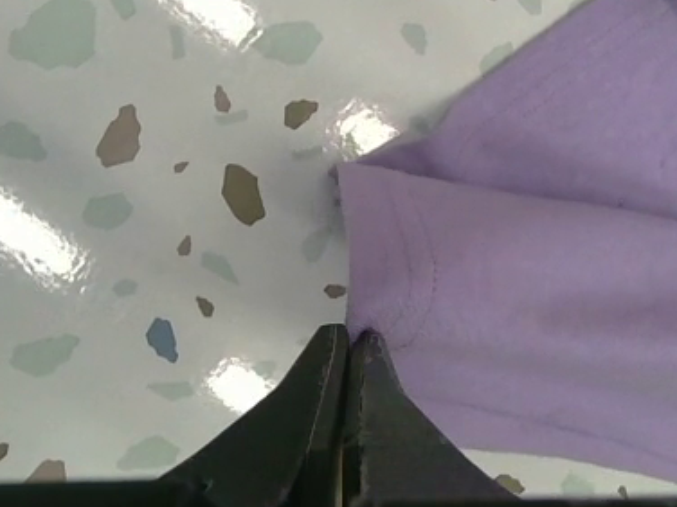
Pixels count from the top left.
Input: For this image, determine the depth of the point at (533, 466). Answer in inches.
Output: about 11in
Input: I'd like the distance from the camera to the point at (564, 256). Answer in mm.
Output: about 249mm
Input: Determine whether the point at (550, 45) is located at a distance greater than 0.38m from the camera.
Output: no
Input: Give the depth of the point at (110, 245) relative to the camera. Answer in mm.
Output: about 234mm
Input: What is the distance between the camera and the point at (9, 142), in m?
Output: about 0.22m
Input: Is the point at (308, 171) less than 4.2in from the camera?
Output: no
